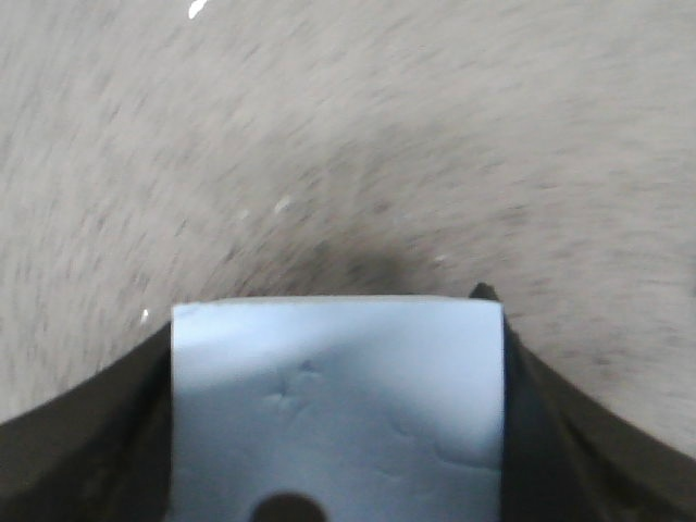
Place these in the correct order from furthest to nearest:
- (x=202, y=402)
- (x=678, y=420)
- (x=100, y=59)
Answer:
(x=100, y=59) → (x=678, y=420) → (x=202, y=402)

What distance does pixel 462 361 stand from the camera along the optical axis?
0.093 m

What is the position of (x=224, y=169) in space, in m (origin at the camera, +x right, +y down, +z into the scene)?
(-0.048, -0.026, 0.208)

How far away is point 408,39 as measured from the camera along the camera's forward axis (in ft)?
0.712

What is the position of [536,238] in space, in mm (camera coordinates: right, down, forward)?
(71, 1, 202)

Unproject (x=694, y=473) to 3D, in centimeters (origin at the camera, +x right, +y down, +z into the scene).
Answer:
(4.2, 2.9, 6.5)

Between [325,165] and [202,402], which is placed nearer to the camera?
[202,402]

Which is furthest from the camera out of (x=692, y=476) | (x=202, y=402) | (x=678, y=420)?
(x=678, y=420)

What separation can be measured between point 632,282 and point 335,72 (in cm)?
13.9

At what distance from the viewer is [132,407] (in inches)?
3.17

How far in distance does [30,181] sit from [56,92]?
1.44 inches

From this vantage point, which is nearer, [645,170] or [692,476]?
[692,476]

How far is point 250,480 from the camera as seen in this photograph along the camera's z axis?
91mm

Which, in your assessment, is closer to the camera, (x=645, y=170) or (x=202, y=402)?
(x=202, y=402)

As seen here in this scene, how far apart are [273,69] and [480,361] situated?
160mm

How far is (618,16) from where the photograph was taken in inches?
8.59

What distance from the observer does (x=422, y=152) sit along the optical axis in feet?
0.685

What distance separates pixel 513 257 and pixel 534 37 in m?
0.090

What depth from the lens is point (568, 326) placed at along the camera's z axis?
19.6cm

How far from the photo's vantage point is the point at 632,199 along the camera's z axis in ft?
0.672

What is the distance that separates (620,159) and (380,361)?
0.529 ft

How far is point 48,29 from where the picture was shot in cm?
21.8
